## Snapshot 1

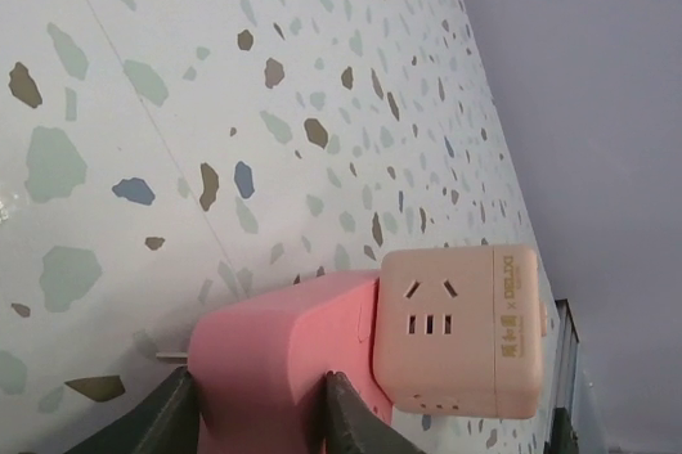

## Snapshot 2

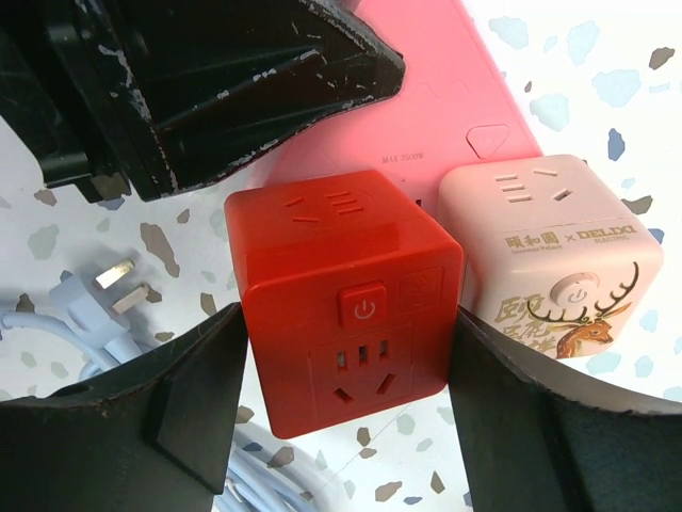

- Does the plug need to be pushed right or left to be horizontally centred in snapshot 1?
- left
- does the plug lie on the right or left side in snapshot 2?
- right
